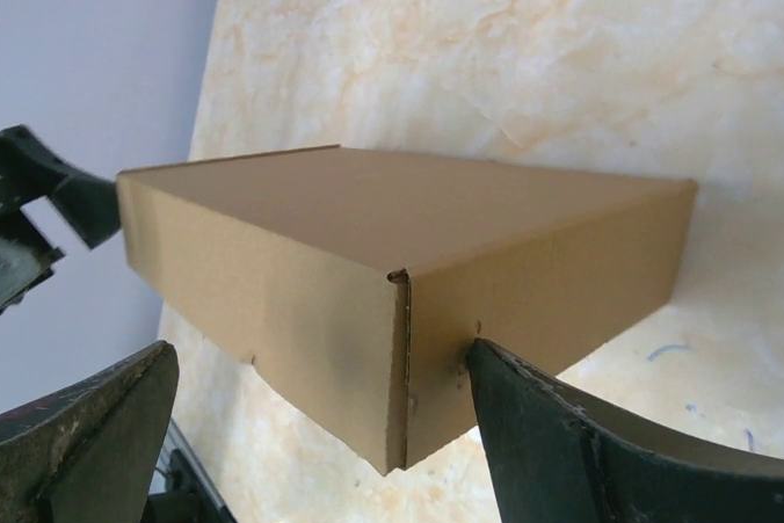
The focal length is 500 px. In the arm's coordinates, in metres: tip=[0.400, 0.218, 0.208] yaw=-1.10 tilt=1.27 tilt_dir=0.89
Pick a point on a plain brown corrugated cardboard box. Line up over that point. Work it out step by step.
Plain brown corrugated cardboard box: pixel (343, 258)
Going straight down, the gripper lands at: (329, 351)
Error right in the picture: about 0.016 m
Error up in the picture: about 0.024 m
Picture right, in the arm's axes = (cos(yaw), sin(yaw)) = (cos(-1.10), sin(-1.10)) = (0.454, -0.891)
Picture up, in the arm's axes = (-sin(yaw), cos(yaw)) = (0.891, 0.454)
Move = error right * picture right + error up * picture up = 0.016 * (0.454, -0.891) + 0.024 * (0.891, 0.454) = (0.029, -0.003) m
Goal = tip + move = (0.400, 0.218) + (0.029, -0.003) = (0.429, 0.215) m
Distance to move = sqrt(0.029^2 + (-0.003)^2) = 0.029 m
Lined up to begin with (within 0.02 m)? 0.029 >= 0.02, so no
